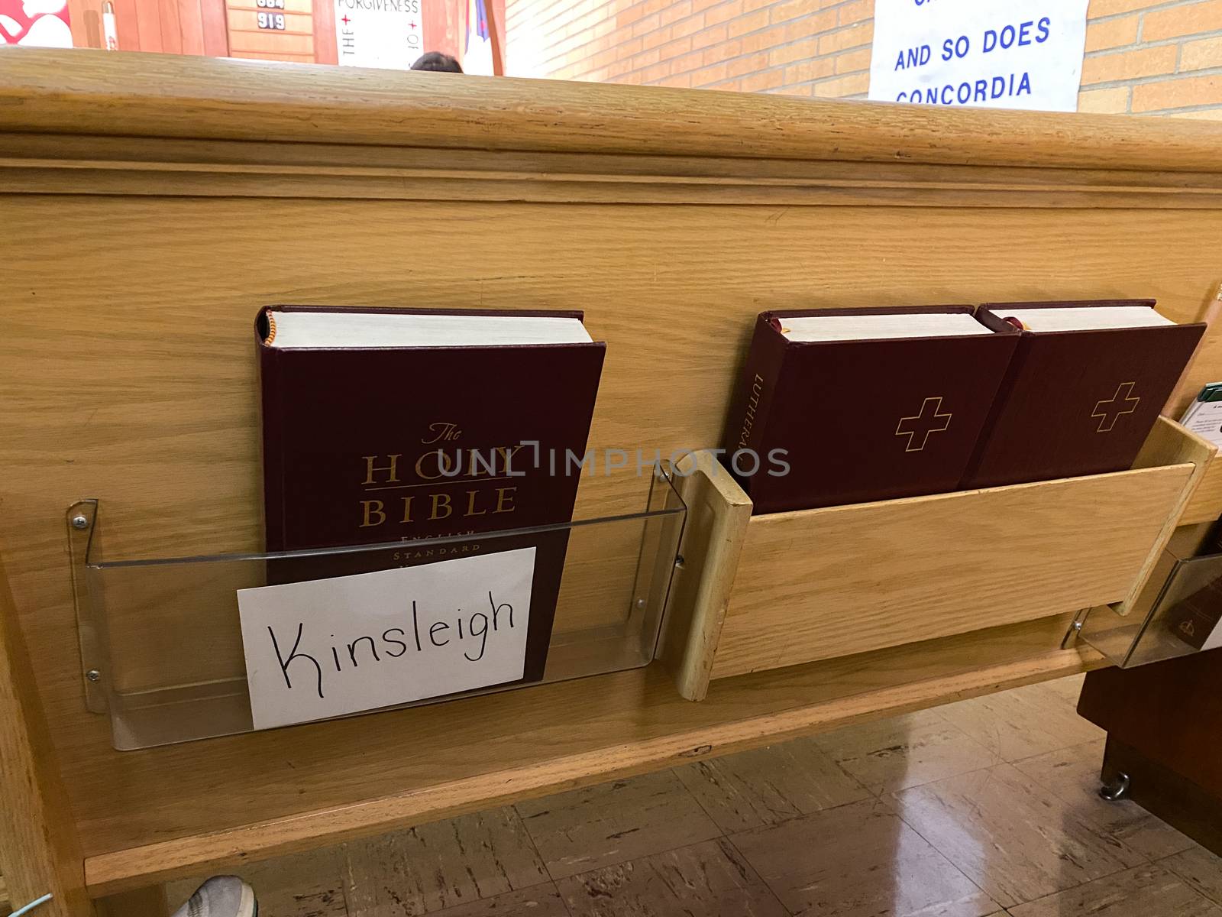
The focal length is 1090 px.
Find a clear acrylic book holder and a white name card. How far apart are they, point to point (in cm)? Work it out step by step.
Clear acrylic book holder: pixel (211, 630), depth: about 48.4 cm
White name card: pixel (384, 636), depth: about 48.9 cm
Difference across the image: about 7.6 cm
Depth difference = 48.9 - 48.4 = 0.5 cm
Total distance = sqrt(difference across the image^2 + depth difference^2) = sqrt(7.6^2 + 0.5^2) = 7.6 cm
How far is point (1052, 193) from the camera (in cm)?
54.5
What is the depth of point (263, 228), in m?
0.424
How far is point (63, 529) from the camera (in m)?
0.445
